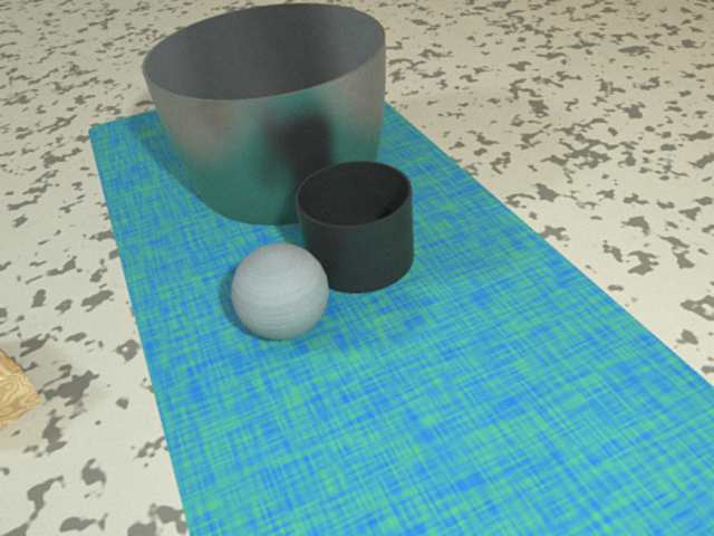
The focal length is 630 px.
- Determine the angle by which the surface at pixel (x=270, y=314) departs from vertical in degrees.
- Around 16°
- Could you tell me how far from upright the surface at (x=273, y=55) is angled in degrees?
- Around 6°
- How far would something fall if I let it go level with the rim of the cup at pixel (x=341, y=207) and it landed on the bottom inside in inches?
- Around 1.3 in
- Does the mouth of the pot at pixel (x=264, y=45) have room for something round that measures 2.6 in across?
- Yes
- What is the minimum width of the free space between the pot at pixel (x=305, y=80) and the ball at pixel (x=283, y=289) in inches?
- Around 2.0 in
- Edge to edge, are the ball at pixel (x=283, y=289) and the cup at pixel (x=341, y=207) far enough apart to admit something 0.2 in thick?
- Yes
